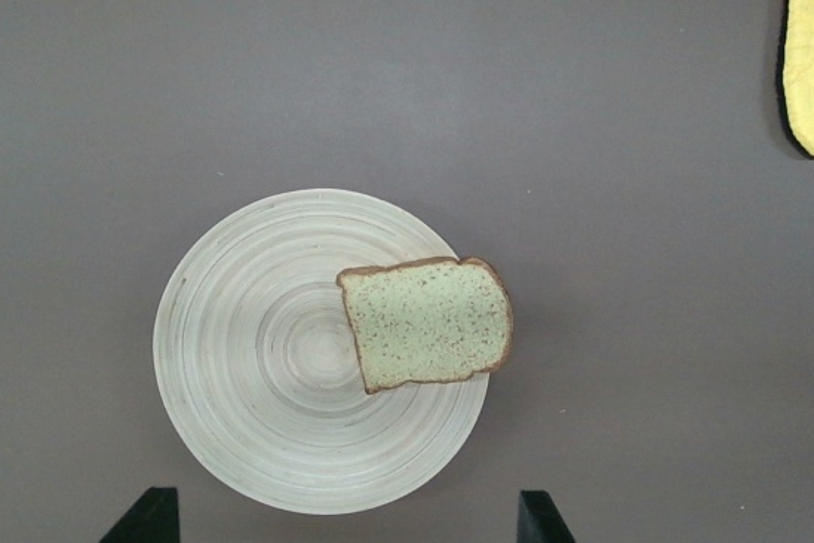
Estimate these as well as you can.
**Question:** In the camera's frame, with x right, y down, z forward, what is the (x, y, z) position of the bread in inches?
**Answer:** (1.5, 1.3, 19.5)

